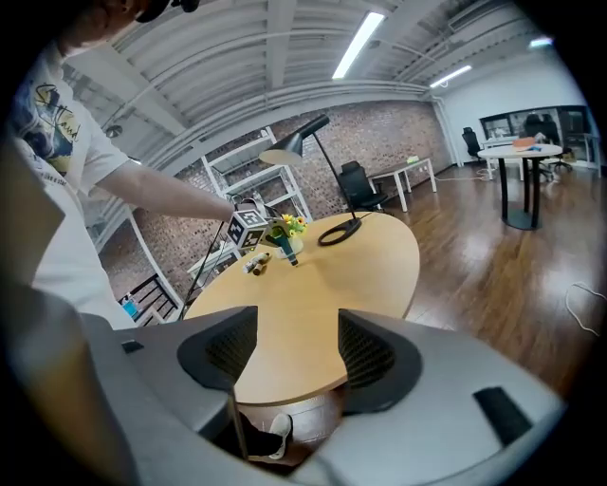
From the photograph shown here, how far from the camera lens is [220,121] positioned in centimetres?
172.0

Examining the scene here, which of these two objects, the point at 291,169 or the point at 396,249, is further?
the point at 291,169

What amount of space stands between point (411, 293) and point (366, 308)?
0.271 feet

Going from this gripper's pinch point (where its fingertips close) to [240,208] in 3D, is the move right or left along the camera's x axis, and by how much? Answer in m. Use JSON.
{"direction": "left", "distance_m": 0.149}

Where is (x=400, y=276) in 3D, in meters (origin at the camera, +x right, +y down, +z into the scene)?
(0.202, 0.079, 0.246)

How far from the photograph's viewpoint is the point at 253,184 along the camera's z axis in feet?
7.548

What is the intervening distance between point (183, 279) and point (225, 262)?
3.626 feet

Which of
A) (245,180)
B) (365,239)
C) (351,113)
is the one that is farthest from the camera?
(351,113)

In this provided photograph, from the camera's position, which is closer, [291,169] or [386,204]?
[291,169]

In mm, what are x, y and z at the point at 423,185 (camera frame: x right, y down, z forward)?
(3105, -1295, 2817)

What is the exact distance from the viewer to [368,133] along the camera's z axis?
2.523 meters

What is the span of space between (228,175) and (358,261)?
104.18 inches

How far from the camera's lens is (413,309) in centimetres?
79.2

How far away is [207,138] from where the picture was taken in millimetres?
2030

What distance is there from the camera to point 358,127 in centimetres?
247.2

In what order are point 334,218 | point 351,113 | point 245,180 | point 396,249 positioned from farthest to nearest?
point 351,113, point 245,180, point 334,218, point 396,249

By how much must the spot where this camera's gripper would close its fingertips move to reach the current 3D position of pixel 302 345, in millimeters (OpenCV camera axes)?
(11, 134, 105)

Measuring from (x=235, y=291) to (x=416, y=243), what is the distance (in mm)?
626

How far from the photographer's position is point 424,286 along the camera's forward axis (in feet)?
2.931

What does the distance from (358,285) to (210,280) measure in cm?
322.0

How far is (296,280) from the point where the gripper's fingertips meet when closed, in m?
0.320

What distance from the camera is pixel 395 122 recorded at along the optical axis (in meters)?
2.553

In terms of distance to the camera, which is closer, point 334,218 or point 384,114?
point 334,218

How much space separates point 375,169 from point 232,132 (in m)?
2.921

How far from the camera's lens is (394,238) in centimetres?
37.4

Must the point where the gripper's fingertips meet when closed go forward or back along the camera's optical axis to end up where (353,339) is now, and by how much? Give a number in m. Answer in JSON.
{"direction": "back", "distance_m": 0.036}

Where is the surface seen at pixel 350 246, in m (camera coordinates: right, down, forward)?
(0.168, 0.031, 0.460)
